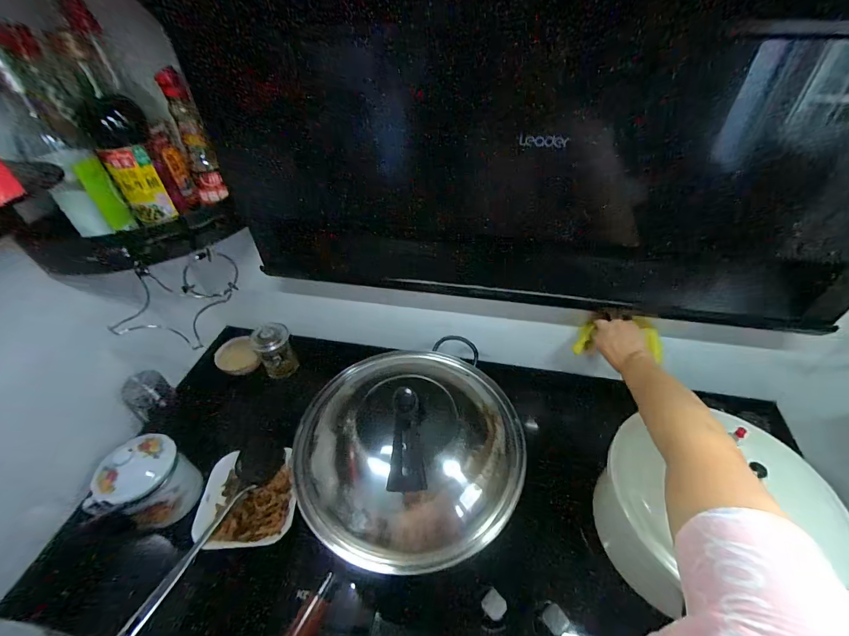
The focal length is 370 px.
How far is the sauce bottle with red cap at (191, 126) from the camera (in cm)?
54.6
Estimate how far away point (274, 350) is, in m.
0.852
